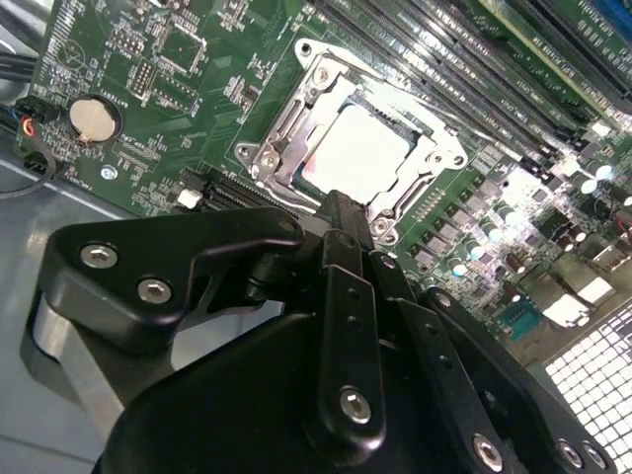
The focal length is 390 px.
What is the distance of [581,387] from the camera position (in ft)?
0.692

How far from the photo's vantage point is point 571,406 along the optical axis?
0.211 m

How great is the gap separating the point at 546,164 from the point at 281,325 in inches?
6.88

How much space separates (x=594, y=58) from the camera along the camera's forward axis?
17.7cm

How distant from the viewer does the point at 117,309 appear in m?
0.065

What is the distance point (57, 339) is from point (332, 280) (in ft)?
0.186

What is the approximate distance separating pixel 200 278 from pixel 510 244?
0.200 meters

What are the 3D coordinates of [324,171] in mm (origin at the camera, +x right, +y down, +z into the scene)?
(5, -32, 195)

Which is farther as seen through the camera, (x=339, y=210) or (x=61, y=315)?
(x=339, y=210)

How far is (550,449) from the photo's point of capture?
77 mm

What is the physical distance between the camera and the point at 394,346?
0.094 m

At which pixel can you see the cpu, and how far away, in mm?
[355, 152], 191 mm

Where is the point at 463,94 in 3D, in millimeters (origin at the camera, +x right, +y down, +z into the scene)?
(71, -67, 184)

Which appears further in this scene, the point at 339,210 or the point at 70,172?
the point at 70,172

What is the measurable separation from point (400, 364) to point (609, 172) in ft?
0.608

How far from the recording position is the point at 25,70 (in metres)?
0.183

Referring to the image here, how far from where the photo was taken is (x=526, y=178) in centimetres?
20.9

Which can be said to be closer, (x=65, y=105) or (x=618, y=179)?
(x=65, y=105)
